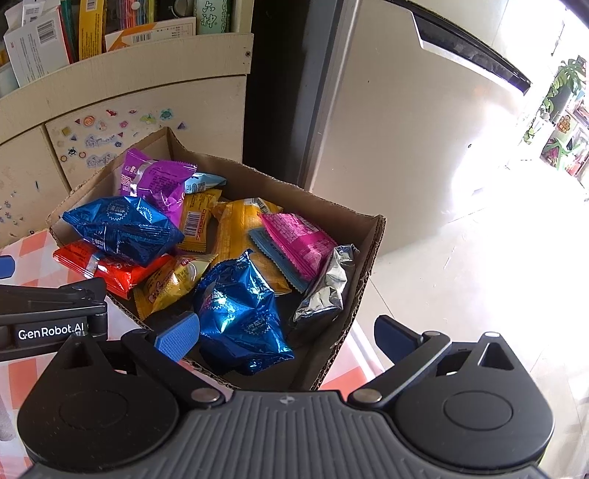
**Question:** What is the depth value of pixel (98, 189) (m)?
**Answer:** ~0.243 m

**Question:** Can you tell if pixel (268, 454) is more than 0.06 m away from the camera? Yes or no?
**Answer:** no

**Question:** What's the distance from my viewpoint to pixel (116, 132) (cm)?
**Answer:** ~27.1 cm

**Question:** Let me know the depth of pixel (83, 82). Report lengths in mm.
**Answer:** ~198 mm

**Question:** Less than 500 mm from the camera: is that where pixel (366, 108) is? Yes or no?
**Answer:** yes

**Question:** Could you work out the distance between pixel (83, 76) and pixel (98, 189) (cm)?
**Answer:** ~13.8 cm

